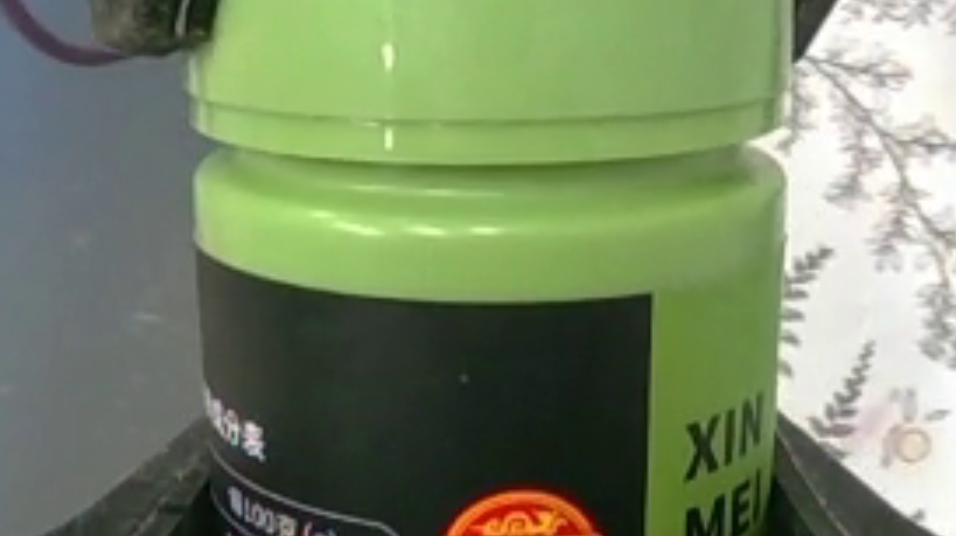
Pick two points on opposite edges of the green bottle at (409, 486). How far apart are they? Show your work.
Actual size ≈ 4.4 cm
Opposite edges: (215, 486), (768, 486)
Size in the image = 768 − 215 = 553 px
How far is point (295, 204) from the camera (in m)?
0.10
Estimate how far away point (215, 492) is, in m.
0.12
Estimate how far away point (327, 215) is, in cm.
9.5
